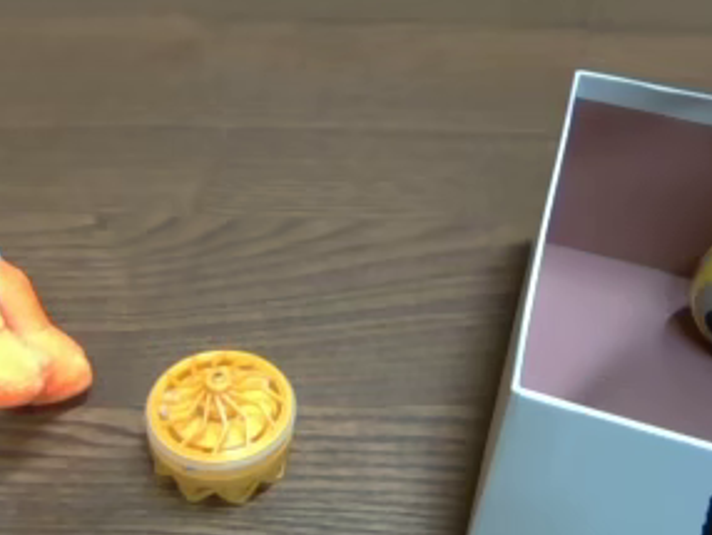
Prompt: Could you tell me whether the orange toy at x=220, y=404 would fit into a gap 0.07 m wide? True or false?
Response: True

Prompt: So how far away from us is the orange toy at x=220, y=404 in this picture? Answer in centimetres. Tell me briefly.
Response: The orange toy at x=220, y=404 lies at roughly 27.7 cm from the camera.

